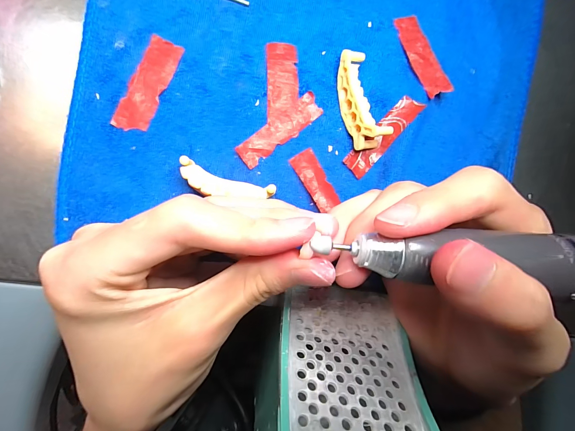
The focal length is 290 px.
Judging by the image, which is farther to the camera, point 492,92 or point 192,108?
point 492,92

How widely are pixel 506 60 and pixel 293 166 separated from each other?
6.54 inches

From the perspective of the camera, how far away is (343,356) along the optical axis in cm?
15.7

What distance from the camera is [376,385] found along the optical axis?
0.490ft

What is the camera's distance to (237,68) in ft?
0.587

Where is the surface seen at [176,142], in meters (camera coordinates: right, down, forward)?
(-0.066, -0.043, 0.174)

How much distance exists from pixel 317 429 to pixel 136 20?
236 millimetres

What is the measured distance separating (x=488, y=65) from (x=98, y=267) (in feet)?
0.831

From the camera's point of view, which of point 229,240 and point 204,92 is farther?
point 204,92

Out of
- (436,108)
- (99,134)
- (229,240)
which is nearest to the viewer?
(229,240)

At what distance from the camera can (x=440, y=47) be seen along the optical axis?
0.192 metres

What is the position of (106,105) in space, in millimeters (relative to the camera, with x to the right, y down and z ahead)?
(-105, -64, 169)

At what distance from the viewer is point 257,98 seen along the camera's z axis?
0.180 m

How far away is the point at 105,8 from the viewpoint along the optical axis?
0.169 m

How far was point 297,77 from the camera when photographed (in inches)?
7.14

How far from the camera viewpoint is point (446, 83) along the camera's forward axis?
183mm

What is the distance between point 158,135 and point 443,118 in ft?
0.599

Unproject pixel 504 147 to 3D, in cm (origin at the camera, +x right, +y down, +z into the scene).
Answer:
(14.4, -4.5, 19.4)

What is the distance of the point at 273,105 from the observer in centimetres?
18.0

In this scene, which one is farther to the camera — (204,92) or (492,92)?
(492,92)

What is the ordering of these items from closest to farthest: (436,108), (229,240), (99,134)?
(229,240)
(99,134)
(436,108)

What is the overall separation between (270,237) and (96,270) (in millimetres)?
58
